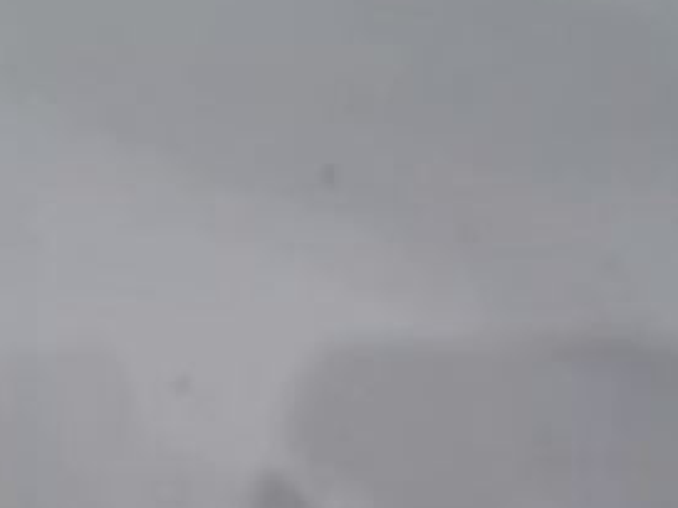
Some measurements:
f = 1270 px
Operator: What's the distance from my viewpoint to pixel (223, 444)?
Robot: 9.7 inches
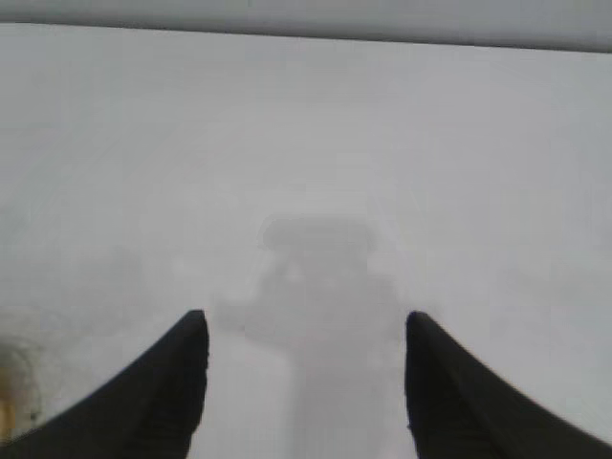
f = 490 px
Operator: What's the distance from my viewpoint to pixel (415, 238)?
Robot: 16.4 inches
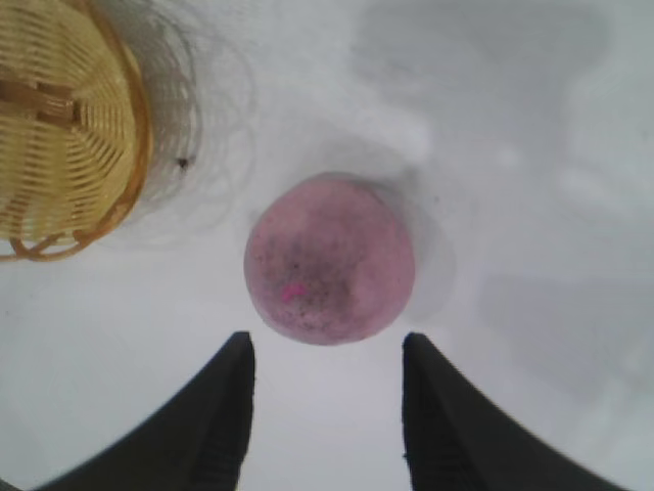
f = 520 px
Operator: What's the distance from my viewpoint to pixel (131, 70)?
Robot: 7.6 inches
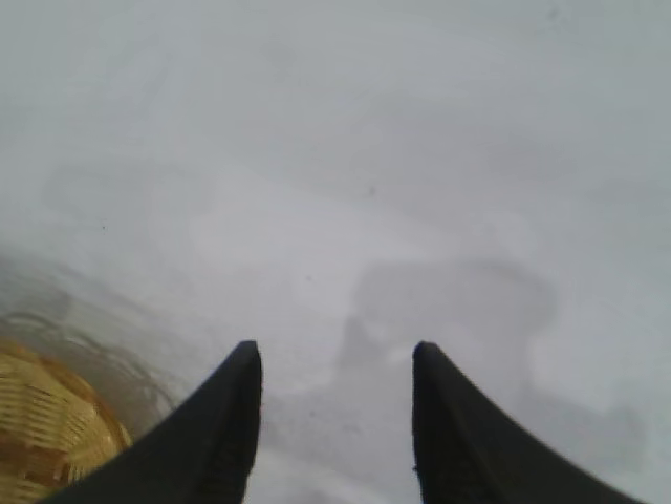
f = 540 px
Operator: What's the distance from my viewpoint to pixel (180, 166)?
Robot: 11.1 inches
